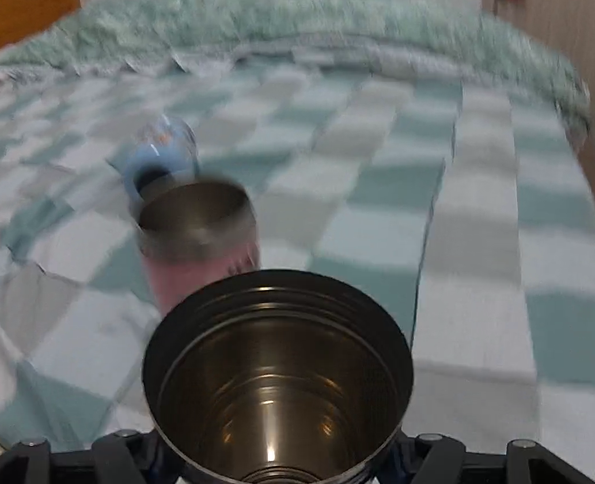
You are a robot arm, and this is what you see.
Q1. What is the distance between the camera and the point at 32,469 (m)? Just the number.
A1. 0.063

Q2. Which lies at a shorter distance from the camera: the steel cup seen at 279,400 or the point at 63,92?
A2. steel cup seen at 279,400

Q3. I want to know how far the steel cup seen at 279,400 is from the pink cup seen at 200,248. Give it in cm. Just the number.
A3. 13.4

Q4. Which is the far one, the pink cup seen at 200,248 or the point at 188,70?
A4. point at 188,70

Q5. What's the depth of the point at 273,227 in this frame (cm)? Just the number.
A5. 43.1

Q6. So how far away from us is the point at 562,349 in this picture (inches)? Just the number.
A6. 11.0

